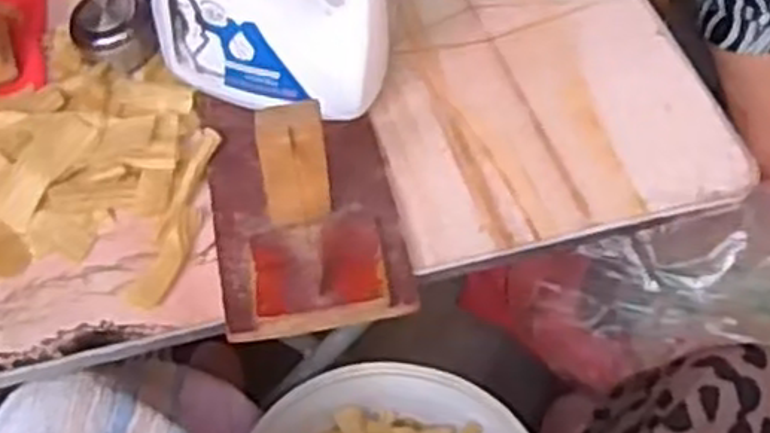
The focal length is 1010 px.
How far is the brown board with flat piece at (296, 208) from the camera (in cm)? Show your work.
Opposite edges: (306, 106), (306, 334)
Real size ~ 14.4 cm
Apparent size = 334 - 106 = 228 px
Distance from the camera = focal length * real size / apparent size = 1010 * 14.4 / 228 = 63.8 cm
